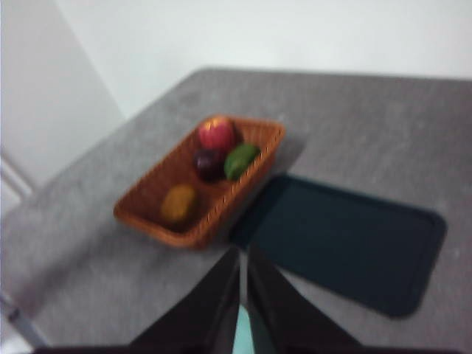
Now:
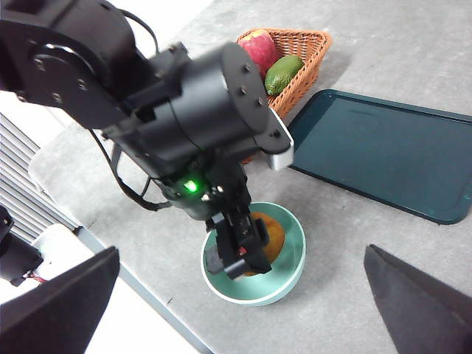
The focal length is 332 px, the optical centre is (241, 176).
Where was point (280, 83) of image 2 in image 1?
[238, 169]
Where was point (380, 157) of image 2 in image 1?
[333, 245]
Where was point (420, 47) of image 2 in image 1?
[365, 138]
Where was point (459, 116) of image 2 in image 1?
[403, 206]
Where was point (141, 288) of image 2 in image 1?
out of view
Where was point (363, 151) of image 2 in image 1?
[317, 238]
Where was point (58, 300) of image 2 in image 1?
on the gripper
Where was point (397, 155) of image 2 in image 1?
[349, 244]
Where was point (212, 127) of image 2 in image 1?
moved
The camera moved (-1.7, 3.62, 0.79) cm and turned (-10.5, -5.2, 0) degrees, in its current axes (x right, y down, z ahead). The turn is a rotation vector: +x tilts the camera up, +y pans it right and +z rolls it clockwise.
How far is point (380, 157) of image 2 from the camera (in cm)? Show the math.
Same point in image 1: (333, 245)
Lens distortion: small
Corrected for the turn = (333, 245) rotated by (10.5, 5.2, 0) degrees = (364, 184)
Shift in y = 184 - 157 = 27 px
Pixels from centre = 184 - 176 = 8 px
Depth = (focal length * move down - pixels from centre * move ahead) / shift = (332 * 3.62 - 8 * 0.79) / 27 = (1201.84 - 6.32) / 27 = 1195.52 / 27 = 44.3 cm
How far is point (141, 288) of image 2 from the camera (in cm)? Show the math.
Same point in image 1: out of view, so can't triangulate
Depth: about 44.5 cm
